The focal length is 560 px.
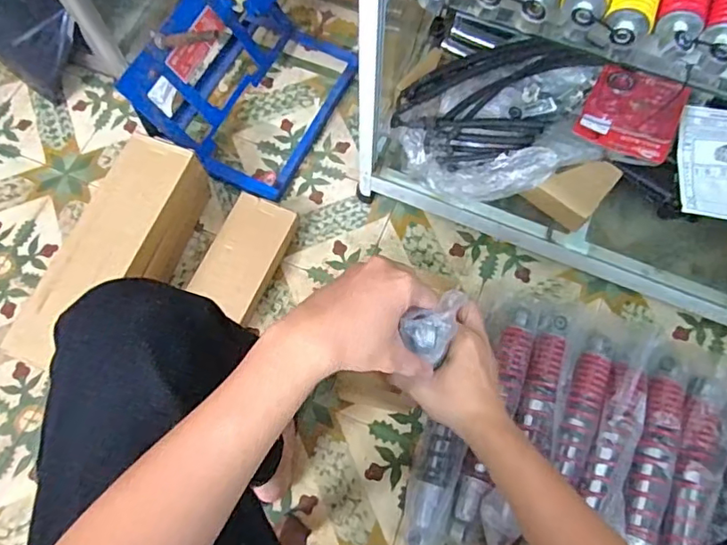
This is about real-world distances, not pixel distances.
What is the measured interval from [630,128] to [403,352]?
0.602 metres

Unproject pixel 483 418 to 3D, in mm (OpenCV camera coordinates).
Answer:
(101, 123, 478)

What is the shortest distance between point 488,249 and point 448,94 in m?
0.280

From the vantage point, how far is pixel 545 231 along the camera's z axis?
892 millimetres

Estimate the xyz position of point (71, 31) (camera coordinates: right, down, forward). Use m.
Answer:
(-0.516, -0.426, 0.959)

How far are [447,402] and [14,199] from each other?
2.950 ft

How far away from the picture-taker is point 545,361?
2.897ft

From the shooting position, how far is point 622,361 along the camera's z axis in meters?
0.869

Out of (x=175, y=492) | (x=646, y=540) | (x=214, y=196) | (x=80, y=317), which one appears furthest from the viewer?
(x=214, y=196)

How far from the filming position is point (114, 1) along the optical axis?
1.063 metres

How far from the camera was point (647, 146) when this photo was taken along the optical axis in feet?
2.669

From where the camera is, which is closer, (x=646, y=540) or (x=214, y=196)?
(x=646, y=540)

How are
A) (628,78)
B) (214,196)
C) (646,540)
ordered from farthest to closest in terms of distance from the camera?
(214,196)
(628,78)
(646,540)

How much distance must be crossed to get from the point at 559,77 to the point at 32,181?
0.956 meters

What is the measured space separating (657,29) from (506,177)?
0.342 m

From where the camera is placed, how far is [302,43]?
3.653ft

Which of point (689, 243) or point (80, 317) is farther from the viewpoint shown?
point (689, 243)

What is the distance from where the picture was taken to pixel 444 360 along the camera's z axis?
517 millimetres

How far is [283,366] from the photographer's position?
0.391 meters

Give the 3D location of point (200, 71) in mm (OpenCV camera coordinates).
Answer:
(-326, -402, 1090)

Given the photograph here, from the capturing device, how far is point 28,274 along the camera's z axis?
0.962 m

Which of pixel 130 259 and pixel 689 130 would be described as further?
pixel 689 130

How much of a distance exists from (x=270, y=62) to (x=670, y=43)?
750 millimetres
